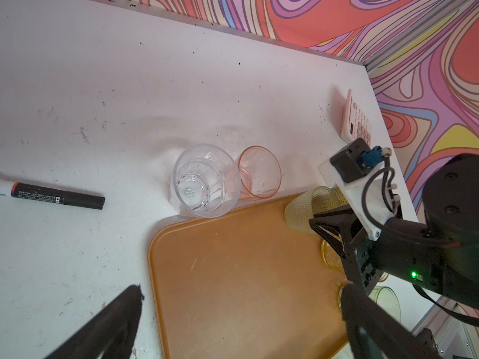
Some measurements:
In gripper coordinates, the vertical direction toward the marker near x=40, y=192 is down.
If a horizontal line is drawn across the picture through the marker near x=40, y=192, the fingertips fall below it.
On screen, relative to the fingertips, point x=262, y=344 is lower.
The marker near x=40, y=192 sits 0.257 meters from the gripper's fingertips.
